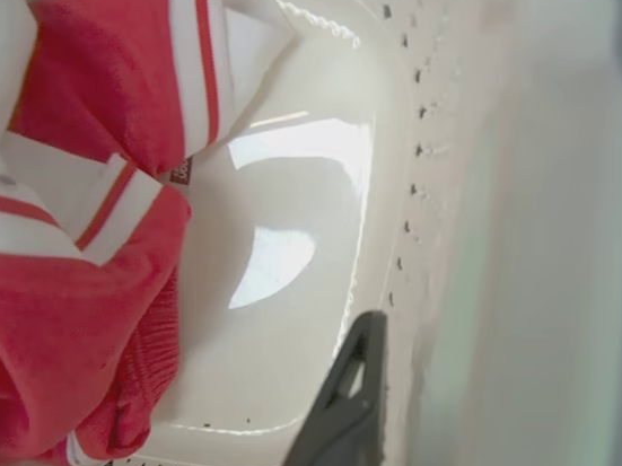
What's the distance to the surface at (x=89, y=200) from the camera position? roughly 19.3cm
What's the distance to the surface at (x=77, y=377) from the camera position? roughly 16.9cm
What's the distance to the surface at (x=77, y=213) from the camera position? roughly 18.9cm
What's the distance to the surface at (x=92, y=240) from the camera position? roughly 18.9cm
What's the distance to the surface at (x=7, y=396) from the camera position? roughly 16.3cm
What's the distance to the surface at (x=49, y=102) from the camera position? roughly 19.9cm
